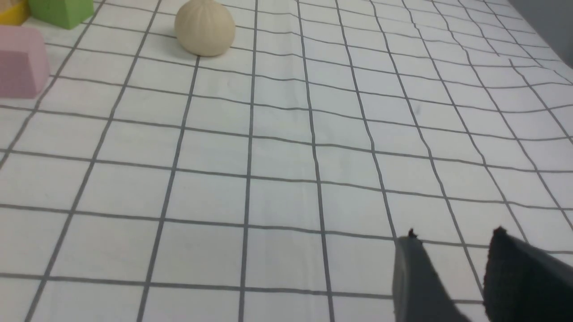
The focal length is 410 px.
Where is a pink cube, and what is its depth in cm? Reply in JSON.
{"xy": [24, 66], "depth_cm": 26.5}
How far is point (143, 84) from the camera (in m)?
0.32
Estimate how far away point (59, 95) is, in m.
0.29
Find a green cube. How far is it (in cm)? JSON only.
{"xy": [64, 14], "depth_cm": 33.7}
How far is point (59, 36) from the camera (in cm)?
33.8
